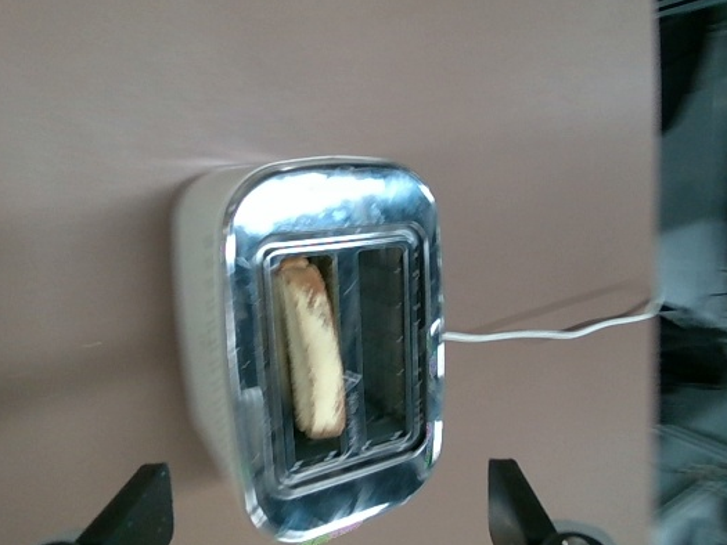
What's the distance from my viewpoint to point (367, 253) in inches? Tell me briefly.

Maybe 14.2 inches.

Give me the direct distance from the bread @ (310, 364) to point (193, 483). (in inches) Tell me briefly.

Just about 10.2 inches.

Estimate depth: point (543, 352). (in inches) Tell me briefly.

About 27.0 inches from the camera.

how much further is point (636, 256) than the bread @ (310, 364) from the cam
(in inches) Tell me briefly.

Looks like 17.1 inches.

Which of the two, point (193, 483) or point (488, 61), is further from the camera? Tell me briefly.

Point (488, 61) is farther.

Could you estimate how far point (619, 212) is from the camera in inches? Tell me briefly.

28.3 inches or so.

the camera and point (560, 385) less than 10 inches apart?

no

